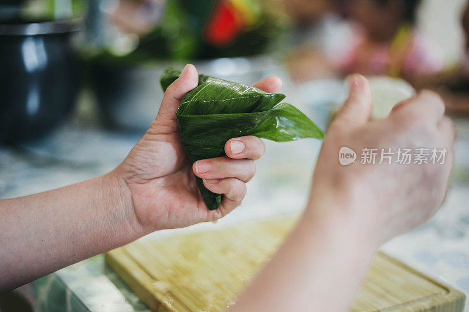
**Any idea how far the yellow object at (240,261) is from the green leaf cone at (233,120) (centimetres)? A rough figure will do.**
About 16cm.

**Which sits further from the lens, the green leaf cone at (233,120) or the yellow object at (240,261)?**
The yellow object is the farther one.

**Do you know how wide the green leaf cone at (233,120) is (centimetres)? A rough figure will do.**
It measures about 12cm.

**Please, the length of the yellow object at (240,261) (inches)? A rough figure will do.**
13in end to end.

